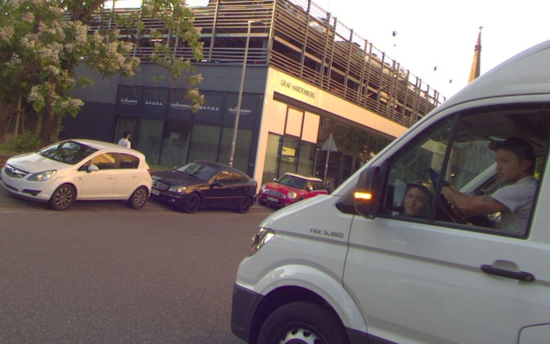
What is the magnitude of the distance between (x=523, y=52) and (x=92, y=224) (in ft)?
28.4

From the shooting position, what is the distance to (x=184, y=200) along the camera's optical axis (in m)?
14.4

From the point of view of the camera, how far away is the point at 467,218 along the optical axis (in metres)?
3.21

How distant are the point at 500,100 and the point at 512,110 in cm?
9

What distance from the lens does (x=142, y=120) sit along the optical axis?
30.1 metres

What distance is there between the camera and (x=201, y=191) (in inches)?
584

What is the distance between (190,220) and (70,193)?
3.28 meters

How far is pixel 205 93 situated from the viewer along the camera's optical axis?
24568mm

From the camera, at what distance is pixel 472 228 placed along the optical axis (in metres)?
3.57

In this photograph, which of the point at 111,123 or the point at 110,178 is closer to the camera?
the point at 110,178

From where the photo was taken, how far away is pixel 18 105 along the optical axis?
975 inches

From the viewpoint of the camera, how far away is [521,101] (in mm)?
2946

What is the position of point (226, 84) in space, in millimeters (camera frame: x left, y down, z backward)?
(2379, -3983, -24080)

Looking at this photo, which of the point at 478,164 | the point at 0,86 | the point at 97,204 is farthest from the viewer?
the point at 0,86

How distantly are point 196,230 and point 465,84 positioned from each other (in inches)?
346

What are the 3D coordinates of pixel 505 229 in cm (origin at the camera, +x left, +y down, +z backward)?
(-135, 32, -320)

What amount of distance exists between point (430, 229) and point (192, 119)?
73.7 feet

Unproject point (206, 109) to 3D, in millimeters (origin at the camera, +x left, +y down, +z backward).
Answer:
(3354, -2888, -24516)

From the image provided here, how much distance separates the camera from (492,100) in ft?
10.00

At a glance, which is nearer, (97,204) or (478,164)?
(478,164)

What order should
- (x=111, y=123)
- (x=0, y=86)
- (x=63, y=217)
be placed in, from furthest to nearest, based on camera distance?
1. (x=111, y=123)
2. (x=0, y=86)
3. (x=63, y=217)

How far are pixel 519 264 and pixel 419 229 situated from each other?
21.7 inches

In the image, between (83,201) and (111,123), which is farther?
(111,123)
